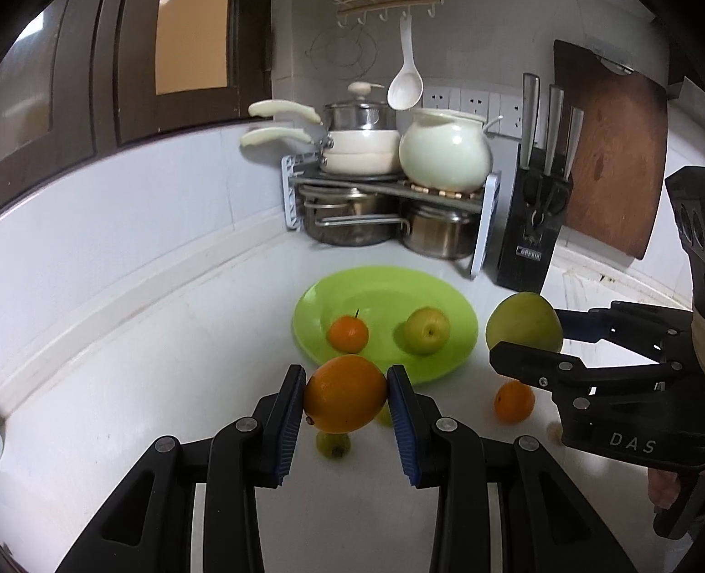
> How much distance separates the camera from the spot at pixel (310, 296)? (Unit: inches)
14.1 in.
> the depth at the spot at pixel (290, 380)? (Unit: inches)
4.0 in.
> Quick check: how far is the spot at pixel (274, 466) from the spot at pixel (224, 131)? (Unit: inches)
20.3 in.
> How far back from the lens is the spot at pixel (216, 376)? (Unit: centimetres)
26.5 cm.
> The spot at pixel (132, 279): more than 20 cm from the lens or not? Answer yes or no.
Yes.
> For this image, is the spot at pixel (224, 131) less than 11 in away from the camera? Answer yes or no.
No.
